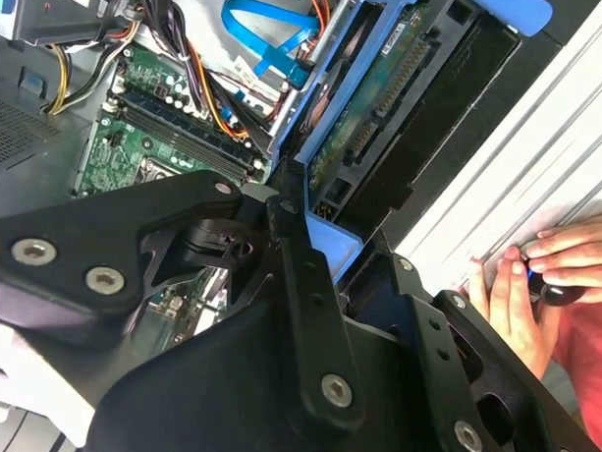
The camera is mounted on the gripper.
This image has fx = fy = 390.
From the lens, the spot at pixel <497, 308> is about 17.5 inches away.
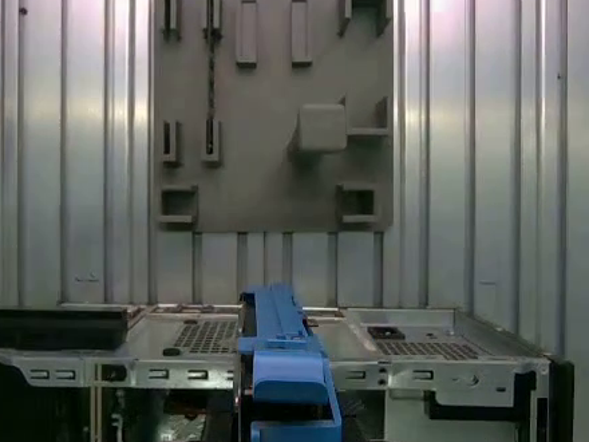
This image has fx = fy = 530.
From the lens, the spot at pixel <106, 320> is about 12.8 inches away.
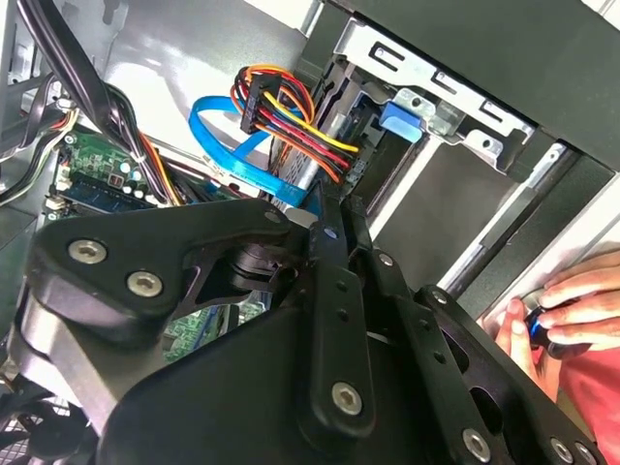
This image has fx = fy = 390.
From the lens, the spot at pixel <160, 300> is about 2.8 inches away.
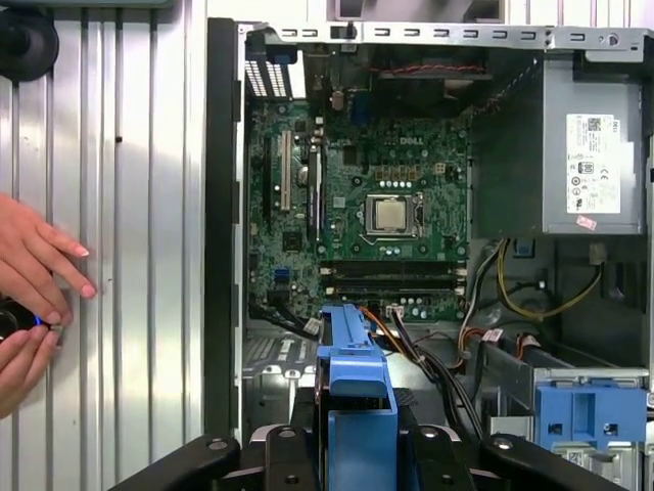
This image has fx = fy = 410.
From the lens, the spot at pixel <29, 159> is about 18.4 inches away.
